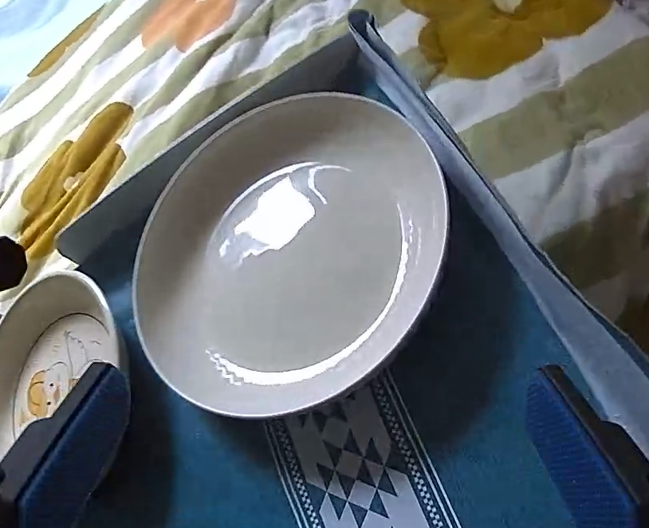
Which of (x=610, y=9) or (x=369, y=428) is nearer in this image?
(x=369, y=428)

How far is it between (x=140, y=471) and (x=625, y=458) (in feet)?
0.819

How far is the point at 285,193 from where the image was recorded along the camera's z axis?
0.898ft

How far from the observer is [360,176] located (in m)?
0.249

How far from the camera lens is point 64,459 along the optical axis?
0.271 ft

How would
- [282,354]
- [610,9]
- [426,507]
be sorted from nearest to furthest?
[426,507] → [282,354] → [610,9]

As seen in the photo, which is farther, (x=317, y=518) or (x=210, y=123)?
(x=210, y=123)

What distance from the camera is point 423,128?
232mm

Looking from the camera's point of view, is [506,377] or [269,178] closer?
[506,377]

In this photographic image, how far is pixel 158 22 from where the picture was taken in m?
0.781

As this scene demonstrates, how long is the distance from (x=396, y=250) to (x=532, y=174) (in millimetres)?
254

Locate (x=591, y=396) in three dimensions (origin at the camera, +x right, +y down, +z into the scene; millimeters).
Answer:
(108, 55, 173)

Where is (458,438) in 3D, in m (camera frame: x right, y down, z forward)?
(0.056, 0.073, 0.191)

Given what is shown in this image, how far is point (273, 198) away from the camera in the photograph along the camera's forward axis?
277 millimetres

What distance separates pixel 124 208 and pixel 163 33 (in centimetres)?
59.6

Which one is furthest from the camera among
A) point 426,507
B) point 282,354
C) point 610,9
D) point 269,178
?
point 610,9

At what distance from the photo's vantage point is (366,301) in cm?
22.6

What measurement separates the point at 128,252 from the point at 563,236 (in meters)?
0.354

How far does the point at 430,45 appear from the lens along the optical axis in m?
0.509

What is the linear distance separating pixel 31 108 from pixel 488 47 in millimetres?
902

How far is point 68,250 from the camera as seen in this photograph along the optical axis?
320mm

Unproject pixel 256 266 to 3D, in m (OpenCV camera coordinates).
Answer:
(-0.037, 0.002, 0.268)

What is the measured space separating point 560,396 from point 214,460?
18.8 centimetres
